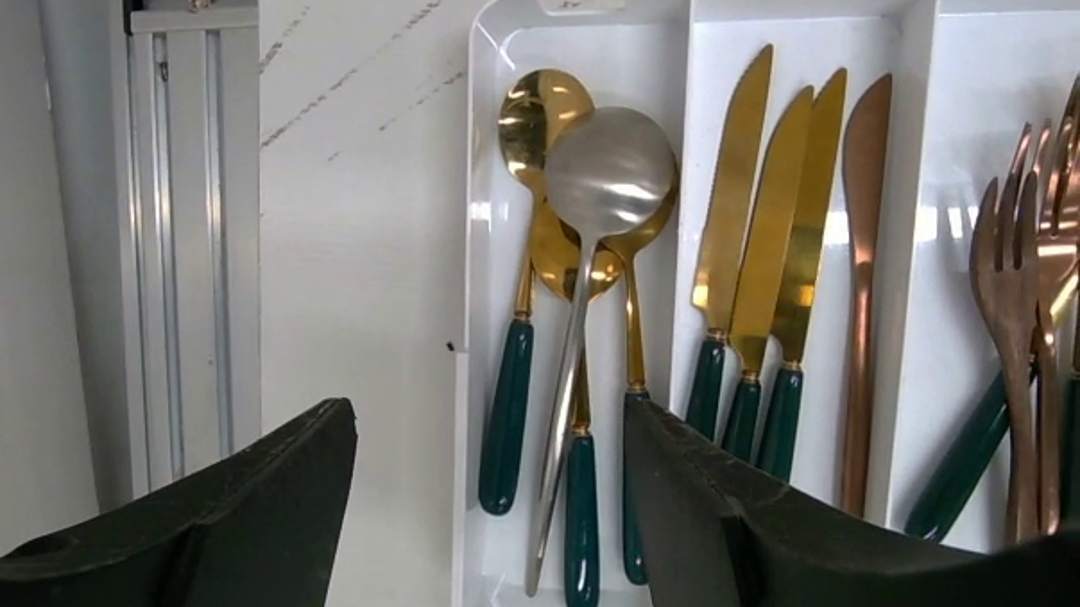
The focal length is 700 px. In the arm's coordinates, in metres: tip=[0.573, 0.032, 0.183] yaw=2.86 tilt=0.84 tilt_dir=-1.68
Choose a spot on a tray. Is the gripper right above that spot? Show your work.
Tray: at (978, 51)
Where the gripper would land: (562, 355)
Offset right in the image: about 0.155 m
Offset up in the image: about 0.115 m
Image right, in the arm's axes = (cos(yaw), sin(yaw)) = (cos(2.86), sin(2.86)) = (-0.961, 0.278)
Image up, in the arm's axes = (-sin(yaw), cos(yaw)) = (-0.278, -0.961)
Move = offset right * image right + offset up * image up = 0.155 * (-0.961, 0.278) + 0.115 * (-0.278, -0.961) = (-0.181, -0.067) m
Goal = tip + move = (0.573, 0.032) + (-0.181, -0.067) = (0.392, -0.035) m
Distance to move = sqrt((-0.181)^2 + (-0.067)^2) = 0.193 m
Lined up (within 0.02 m)? 0.193 >= 0.02, so no
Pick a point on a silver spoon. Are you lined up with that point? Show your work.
Silver spoon: at (611, 167)
Where the gripper would land: (562, 355)
Offset right in the image: about 0.021 m
Offset up in the image: about 0.072 m
Image right, in the arm's axes = (cos(yaw), sin(yaw)) = (cos(2.86), sin(2.86)) = (-0.961, 0.278)
Image up, in the arm's axes = (-sin(yaw), cos(yaw)) = (-0.278, -0.961)
Move = offset right * image right + offset up * image up = 0.021 * (-0.961, 0.278) + 0.072 * (-0.278, -0.961) = (-0.040, -0.063) m
Goal = tip + move = (0.573, 0.032) + (-0.040, -0.063) = (0.533, -0.031) m
Distance to move = sqrt((-0.040)^2 + (-0.063)^2) = 0.075 m
Lined up (within 0.02 m)? 0.075 >= 0.02, so no
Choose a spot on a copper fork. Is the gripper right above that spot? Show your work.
Copper fork: at (1002, 256)
Where the gripper would land: (562, 355)
Offset right in the image: about 0.162 m
Offset up in the image: about 0.037 m
Image right, in the arm's axes = (cos(yaw), sin(yaw)) = (cos(2.86), sin(2.86)) = (-0.961, 0.278)
Image up, in the arm's axes = (-sin(yaw), cos(yaw)) = (-0.278, -0.961)
Move = offset right * image right + offset up * image up = 0.162 * (-0.961, 0.278) + 0.037 * (-0.278, -0.961) = (-0.166, 0.009) m
Goal = tip + move = (0.573, 0.032) + (-0.166, 0.009) = (0.407, 0.041) m
Distance to move = sqrt((-0.166)^2 + 0.009^2) = 0.166 m
Lined up (within 0.02 m)? 0.166 >= 0.02, so no
